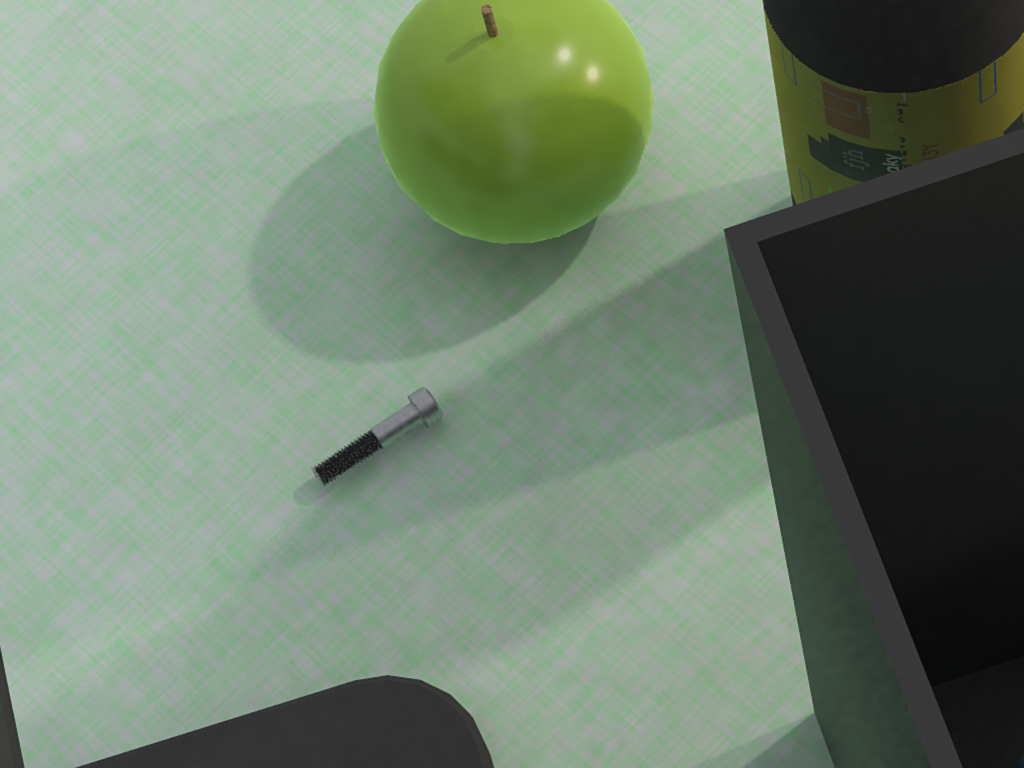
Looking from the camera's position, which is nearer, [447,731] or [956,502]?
[956,502]

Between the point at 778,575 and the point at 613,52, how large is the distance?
13.0 centimetres

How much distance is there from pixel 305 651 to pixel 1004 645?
0.164 metres

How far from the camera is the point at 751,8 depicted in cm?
79.8

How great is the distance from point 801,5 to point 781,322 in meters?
0.144

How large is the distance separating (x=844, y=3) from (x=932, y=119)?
43 mm

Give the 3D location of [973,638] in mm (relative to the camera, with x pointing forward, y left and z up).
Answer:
(685, -102, -56)

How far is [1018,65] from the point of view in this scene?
0.654m

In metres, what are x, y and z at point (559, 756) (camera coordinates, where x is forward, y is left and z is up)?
(0.711, -0.011, -0.086)

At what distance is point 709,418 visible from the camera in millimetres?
745

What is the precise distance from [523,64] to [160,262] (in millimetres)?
121

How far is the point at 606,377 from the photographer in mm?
755

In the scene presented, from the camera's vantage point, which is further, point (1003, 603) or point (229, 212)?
point (229, 212)

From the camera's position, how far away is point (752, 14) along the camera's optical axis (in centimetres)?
79.7

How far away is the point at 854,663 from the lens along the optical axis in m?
0.545

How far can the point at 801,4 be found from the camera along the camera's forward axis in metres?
0.630

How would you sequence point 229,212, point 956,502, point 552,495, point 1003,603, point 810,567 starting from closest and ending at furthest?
point 810,567, point 956,502, point 1003,603, point 552,495, point 229,212

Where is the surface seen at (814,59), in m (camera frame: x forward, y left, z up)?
(0.646, -0.063, 0.068)

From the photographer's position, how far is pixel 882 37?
24.67 inches

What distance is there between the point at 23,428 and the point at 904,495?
10.14 inches

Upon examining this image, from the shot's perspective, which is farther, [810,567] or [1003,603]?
[1003,603]

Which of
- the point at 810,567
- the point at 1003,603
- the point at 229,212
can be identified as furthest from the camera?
the point at 229,212

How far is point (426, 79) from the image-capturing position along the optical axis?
2.403ft
